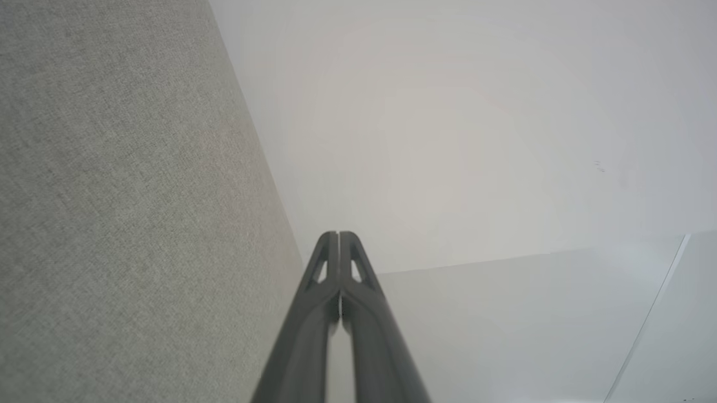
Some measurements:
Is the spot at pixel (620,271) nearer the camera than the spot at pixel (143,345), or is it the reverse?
The spot at pixel (143,345) is nearer.
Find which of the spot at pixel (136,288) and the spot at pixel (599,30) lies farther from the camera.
The spot at pixel (599,30) is the more distant one.
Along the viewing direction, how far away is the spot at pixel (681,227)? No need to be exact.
The spot at pixel (681,227) sits about 740 millimeters away.
